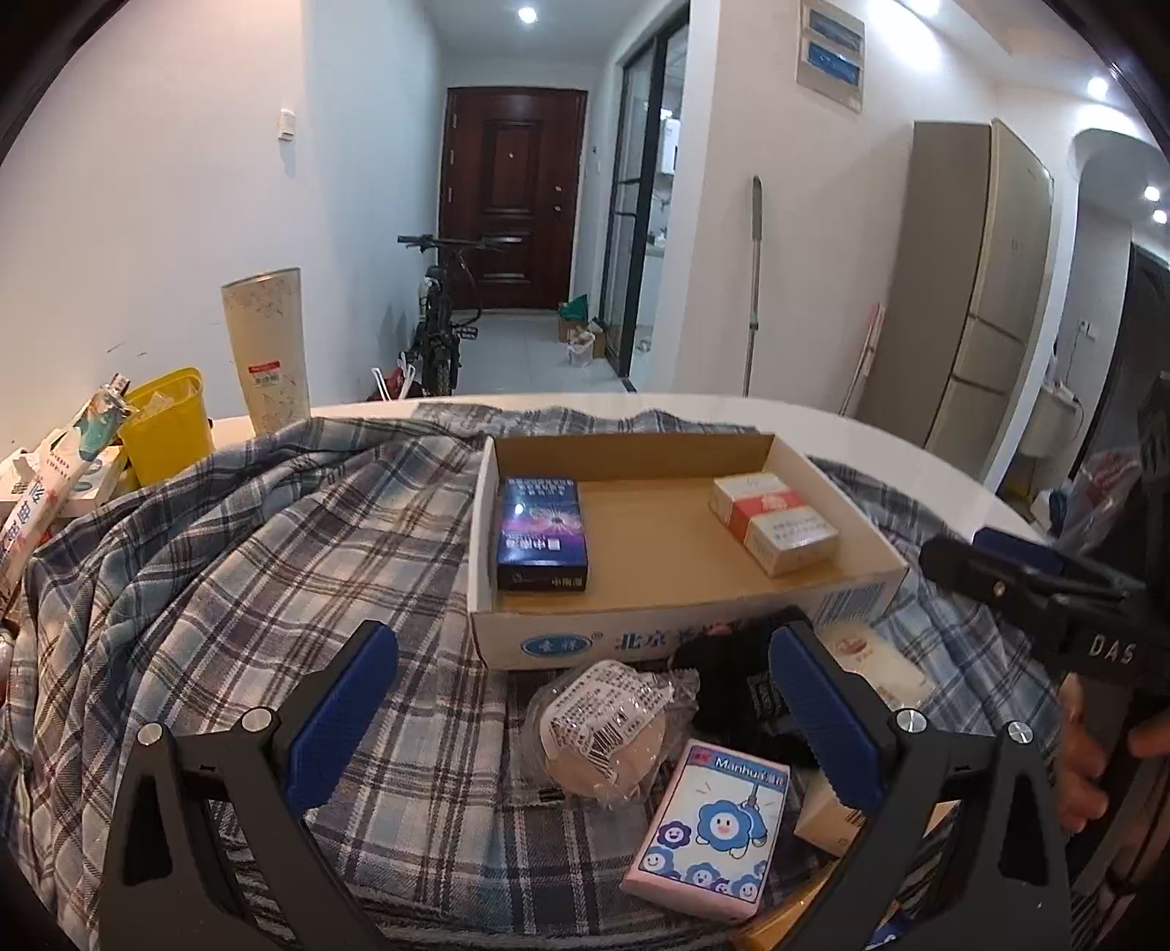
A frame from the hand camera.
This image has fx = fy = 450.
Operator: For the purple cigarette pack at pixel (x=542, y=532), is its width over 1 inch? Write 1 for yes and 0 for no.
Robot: 1
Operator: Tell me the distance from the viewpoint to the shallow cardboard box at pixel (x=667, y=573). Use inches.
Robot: roughly 10.8 inches
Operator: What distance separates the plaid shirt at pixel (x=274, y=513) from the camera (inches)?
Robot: roughly 10.2 inches
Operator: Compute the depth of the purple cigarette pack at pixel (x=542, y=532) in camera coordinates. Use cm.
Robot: roughly 26.5 centimeters
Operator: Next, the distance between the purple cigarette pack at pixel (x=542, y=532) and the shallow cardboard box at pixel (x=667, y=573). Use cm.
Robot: roughly 8.2 centimeters
